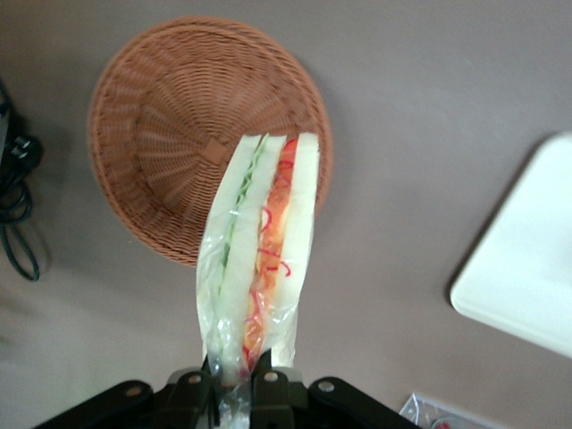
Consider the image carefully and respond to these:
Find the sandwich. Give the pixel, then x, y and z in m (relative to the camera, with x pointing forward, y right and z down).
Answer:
[259,259], at (0.136, -0.011, 0.016)

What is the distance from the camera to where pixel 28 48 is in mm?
443

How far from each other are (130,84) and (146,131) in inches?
2.44

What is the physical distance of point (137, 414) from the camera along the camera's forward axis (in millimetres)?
100

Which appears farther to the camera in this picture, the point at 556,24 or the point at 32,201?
the point at 32,201

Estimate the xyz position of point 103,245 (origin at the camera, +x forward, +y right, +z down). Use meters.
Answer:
(0.525, -0.282, 0.040)

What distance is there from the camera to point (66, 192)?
503 millimetres

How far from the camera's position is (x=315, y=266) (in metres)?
0.501

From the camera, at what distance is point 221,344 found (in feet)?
0.419

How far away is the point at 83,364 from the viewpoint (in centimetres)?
60.6

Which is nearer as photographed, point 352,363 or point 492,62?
point 492,62

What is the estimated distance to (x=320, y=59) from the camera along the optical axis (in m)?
0.412

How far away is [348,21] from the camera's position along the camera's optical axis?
0.397 m

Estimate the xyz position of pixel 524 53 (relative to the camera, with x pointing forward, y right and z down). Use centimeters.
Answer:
(38.9, 26.6, -18.7)

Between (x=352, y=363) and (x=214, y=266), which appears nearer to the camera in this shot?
(x=214, y=266)

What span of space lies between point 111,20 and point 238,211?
415 millimetres

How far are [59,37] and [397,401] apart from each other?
715mm

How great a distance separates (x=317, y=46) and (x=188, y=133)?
0.633ft
